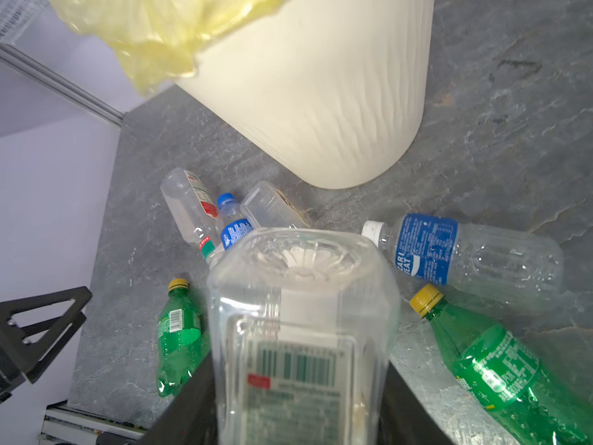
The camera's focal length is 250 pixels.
To get to the Pocari bottle at (x=502, y=264), what vertical direction in the photo does the green bottle at (x=493, y=363) need to move in?
Options: up | down
=> up
If the fingers spread to 90mm, is the Pocari bottle at (x=502, y=264) narrow enough for them?
Options: No | Yes
=> Yes
Does the green bottle at (x=493, y=363) have to move left or right to be centred horizontally in the picture?
Options: left | right
=> left
